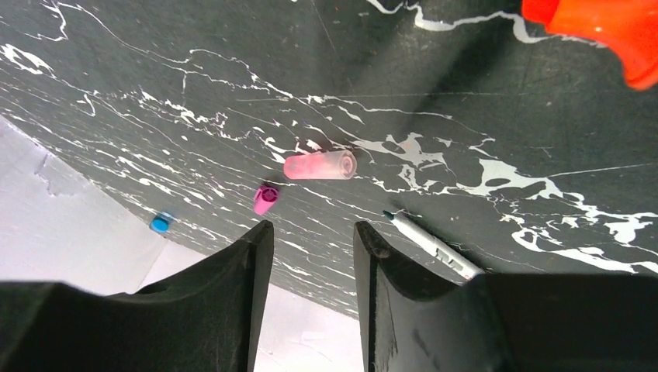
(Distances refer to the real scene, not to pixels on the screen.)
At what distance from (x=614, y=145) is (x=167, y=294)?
0.125 meters

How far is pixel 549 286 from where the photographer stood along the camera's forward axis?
0.034m

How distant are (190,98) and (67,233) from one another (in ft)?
1.637

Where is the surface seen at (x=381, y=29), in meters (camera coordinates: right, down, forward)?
(0.015, -0.046, 0.095)

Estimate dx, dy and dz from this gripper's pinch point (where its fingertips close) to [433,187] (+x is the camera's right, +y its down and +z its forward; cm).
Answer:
(5.5, -1.9, 0.4)

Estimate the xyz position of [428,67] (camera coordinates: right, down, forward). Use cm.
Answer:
(2.9, -3.6, 9.9)

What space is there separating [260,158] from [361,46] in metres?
0.112

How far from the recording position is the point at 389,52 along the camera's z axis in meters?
0.101

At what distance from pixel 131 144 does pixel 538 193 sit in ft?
0.936

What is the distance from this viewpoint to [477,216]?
16.0 centimetres

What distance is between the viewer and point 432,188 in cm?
15.5

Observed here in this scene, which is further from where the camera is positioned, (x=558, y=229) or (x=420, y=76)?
(x=558, y=229)

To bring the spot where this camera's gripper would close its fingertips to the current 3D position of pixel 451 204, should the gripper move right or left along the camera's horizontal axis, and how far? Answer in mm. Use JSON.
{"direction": "right", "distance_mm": 66}

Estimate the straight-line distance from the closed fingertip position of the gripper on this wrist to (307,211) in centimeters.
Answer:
9.7

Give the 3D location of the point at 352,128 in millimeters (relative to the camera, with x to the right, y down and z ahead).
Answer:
(10, -25, 140)

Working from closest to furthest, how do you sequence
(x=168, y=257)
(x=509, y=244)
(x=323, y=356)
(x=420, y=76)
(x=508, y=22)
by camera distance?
(x=508, y=22) → (x=420, y=76) → (x=509, y=244) → (x=323, y=356) → (x=168, y=257)

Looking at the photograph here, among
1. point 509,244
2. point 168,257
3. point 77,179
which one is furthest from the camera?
point 168,257

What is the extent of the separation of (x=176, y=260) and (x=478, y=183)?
0.765 m

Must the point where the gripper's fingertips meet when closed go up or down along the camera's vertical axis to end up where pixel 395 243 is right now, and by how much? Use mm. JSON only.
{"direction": "down", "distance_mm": 20}

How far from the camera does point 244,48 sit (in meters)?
0.124

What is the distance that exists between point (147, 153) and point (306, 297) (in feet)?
1.549

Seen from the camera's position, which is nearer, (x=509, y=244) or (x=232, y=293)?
(x=232, y=293)

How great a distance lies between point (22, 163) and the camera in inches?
16.42

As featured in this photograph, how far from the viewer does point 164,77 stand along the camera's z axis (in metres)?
0.164

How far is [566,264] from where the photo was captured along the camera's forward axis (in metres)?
0.166

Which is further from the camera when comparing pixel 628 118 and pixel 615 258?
pixel 615 258

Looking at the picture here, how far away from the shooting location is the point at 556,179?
0.118 meters
